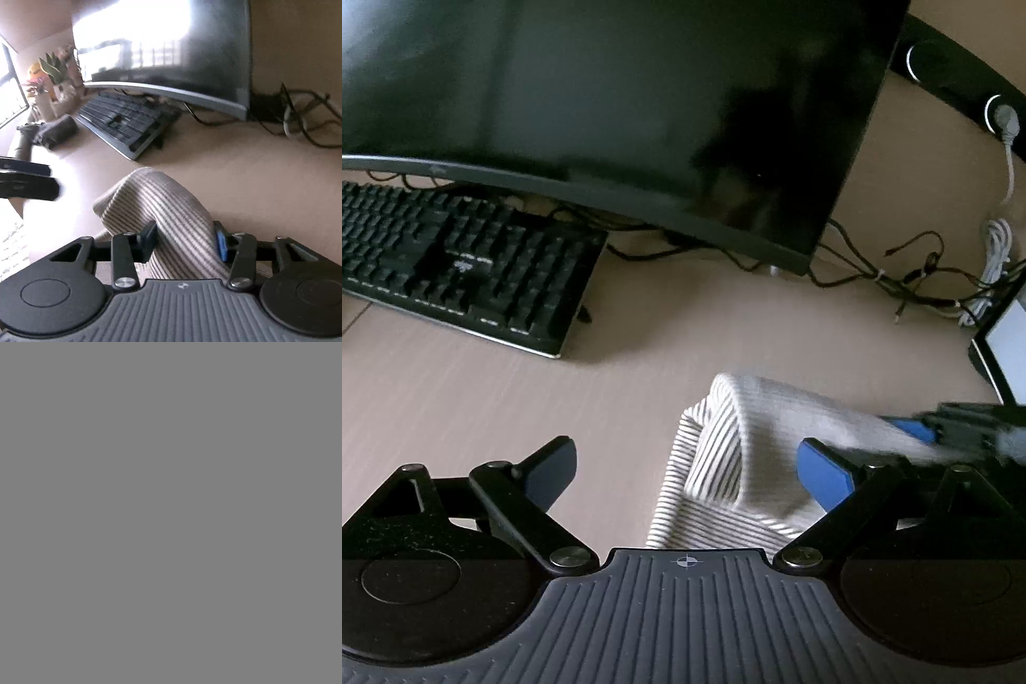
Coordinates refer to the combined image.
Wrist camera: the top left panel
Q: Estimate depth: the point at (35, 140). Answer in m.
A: The depth of the point at (35, 140) is 0.571 m.
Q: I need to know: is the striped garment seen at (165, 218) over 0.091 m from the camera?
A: Yes.
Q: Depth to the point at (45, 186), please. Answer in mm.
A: The camera sees the point at (45, 186) at a depth of 120 mm.
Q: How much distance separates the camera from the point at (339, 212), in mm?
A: From where the picture was taken, the point at (339, 212) is about 176 mm away.
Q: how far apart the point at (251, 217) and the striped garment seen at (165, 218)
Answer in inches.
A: The straight-line distance between the point at (251, 217) and the striped garment seen at (165, 218) is 5.0 in.
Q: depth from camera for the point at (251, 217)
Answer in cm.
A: Relative to the camera, the point at (251, 217) sits at a depth of 20.7 cm.
